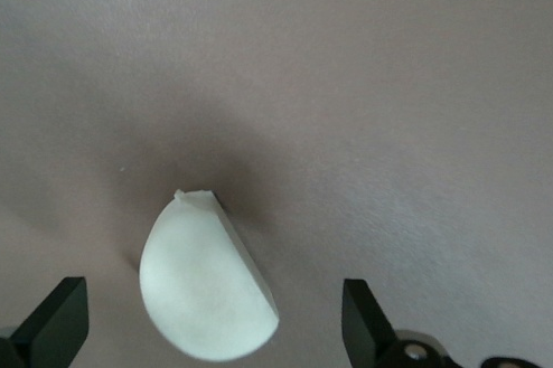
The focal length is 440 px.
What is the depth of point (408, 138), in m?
0.191
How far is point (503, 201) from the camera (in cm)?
19.9
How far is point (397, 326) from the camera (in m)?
0.204
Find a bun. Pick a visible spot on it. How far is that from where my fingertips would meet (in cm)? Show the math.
Where the fingertips would meet: pixel (214, 304), depth ≈ 16.4 cm
Bun: pixel (206, 279), depth ≈ 16.5 cm
Forward = object depth − fingertip depth = 16.5 − 16.4 = 0.1 cm
Right of the fingertips ≈ -0.3 cm
Down from the fingertips ≈ -0.9 cm
Distance = √(forward² + right² + down²) = √(0.1² + (-0.3)² + (-0.9)²) = 1.0 cm
